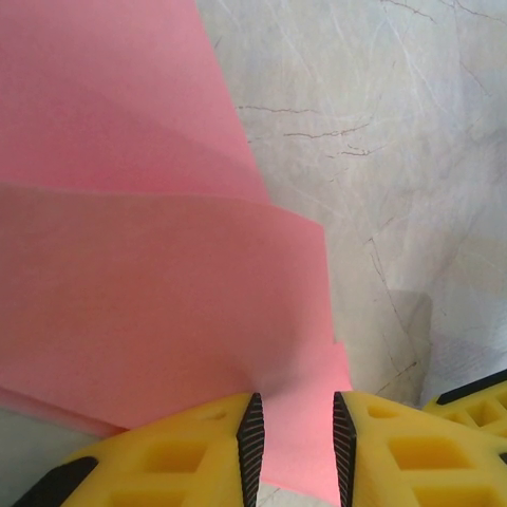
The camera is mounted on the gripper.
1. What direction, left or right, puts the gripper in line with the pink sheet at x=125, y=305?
left
